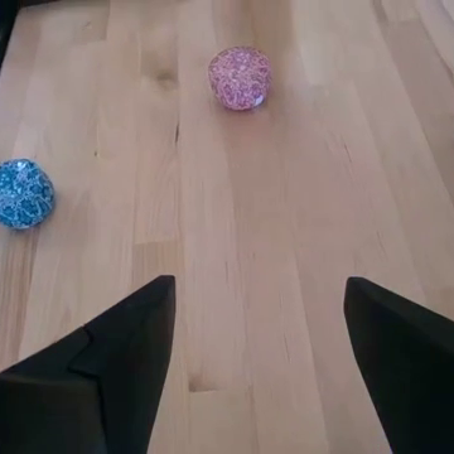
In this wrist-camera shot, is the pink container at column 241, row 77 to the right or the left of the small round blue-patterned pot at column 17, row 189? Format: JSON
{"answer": "right"}
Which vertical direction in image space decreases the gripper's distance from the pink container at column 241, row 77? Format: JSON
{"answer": "up"}
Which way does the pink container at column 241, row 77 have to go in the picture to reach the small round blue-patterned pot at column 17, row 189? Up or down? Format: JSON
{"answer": "down"}
